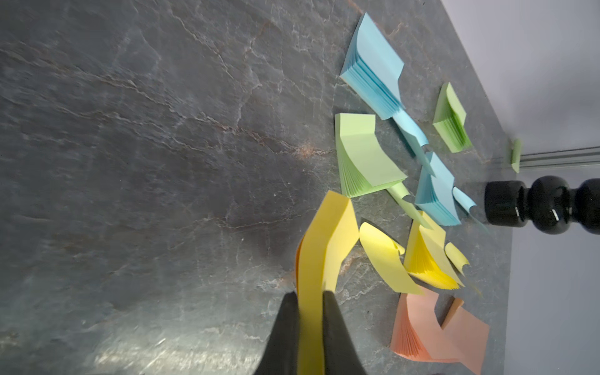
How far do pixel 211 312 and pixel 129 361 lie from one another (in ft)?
0.142

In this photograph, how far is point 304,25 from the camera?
18.9 centimetres

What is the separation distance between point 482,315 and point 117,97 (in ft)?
2.041

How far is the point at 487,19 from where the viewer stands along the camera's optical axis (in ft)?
1.261

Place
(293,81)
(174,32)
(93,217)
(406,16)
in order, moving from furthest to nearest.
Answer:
(406,16) > (293,81) > (174,32) > (93,217)

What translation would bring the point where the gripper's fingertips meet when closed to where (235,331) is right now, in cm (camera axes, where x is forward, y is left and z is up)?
(5.0, 4.7, -4.4)

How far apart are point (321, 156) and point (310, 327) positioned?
0.461 ft

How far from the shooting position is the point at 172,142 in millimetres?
129

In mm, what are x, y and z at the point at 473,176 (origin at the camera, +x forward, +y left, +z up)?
(410, -333, 16)

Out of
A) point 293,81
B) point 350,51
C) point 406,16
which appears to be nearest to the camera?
point 293,81

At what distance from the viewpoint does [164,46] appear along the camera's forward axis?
0.420 feet

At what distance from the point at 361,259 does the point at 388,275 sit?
0.102ft

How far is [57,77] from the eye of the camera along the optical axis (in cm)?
10.3

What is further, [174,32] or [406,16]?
[406,16]

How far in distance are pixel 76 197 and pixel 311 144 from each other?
152mm

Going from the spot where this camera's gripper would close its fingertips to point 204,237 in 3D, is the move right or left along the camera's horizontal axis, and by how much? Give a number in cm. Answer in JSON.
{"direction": "left", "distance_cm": 6.4}

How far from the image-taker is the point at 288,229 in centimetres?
17.2

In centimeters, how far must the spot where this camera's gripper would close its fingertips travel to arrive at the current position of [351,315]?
14.3

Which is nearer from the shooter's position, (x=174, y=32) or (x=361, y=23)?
(x=174, y=32)

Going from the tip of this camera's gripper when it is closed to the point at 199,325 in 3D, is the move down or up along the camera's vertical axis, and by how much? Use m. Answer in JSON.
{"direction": "down", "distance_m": 0.033}

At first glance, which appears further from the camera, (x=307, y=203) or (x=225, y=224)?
(x=307, y=203)

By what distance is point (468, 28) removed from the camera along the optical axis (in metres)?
0.401

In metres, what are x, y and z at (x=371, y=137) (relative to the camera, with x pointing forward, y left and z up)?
(0.220, -0.072, 0.046)

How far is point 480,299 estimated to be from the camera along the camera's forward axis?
0.412 metres

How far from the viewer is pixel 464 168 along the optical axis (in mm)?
388

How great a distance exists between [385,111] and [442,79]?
0.643ft

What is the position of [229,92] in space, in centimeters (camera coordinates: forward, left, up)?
(14.9, 5.2, 6.2)
